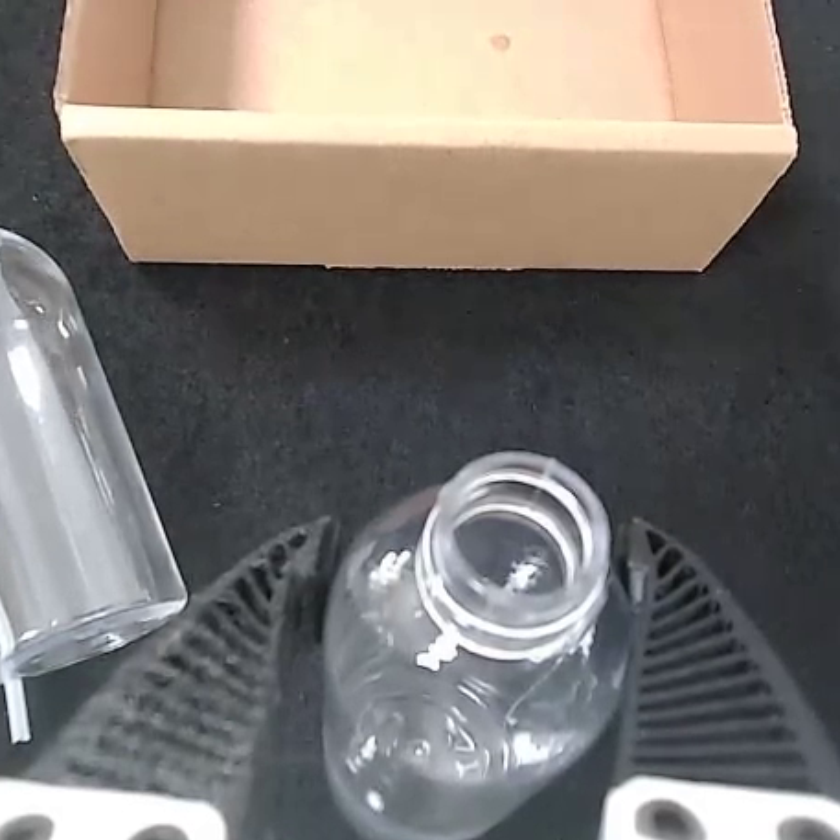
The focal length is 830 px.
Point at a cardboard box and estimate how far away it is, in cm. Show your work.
Pixel: (407, 177)
Endpoints: (61, 136), (796, 136)
Size in the image = 796 - 61 = 735 px
Real size ≈ 15.0 cm
Depth = focal length · real size / size in the image = 830 · 15.0 / 735 = 16.9 cm
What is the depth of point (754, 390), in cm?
21.8
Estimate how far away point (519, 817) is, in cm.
18.6
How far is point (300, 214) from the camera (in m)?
0.196
